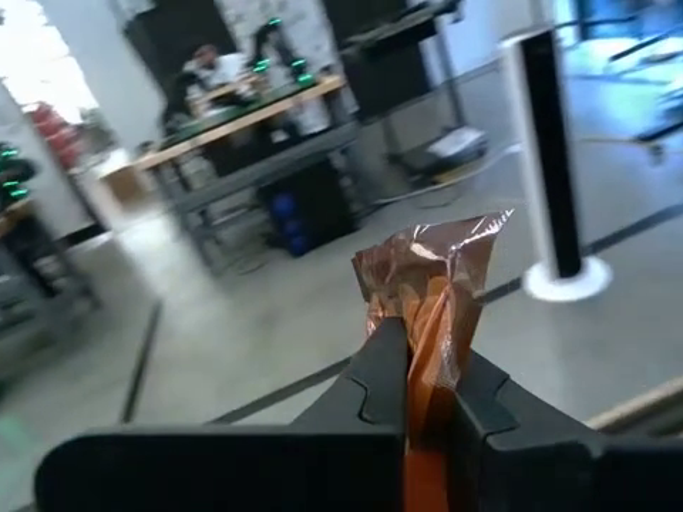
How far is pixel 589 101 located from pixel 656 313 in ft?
7.53

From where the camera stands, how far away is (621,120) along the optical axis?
9.070ft

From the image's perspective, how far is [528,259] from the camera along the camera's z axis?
190.0cm

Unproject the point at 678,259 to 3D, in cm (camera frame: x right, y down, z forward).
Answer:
(120.3, 1.3, 160.0)

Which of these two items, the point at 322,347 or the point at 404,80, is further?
the point at 404,80

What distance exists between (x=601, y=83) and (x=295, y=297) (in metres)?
2.89

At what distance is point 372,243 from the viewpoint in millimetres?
2534

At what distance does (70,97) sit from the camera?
410.3 cm

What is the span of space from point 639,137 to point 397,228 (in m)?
1.42

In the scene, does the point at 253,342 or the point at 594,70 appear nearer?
the point at 253,342

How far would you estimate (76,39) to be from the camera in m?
3.94

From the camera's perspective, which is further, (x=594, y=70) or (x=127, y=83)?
(x=127, y=83)

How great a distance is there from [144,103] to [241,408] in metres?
3.47

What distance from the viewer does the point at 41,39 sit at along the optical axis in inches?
152.79

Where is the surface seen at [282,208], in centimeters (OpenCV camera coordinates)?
(-32.7, -26.4, 258.4)

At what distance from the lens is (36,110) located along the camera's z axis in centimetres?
388.4

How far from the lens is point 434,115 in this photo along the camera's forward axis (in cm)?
369.8
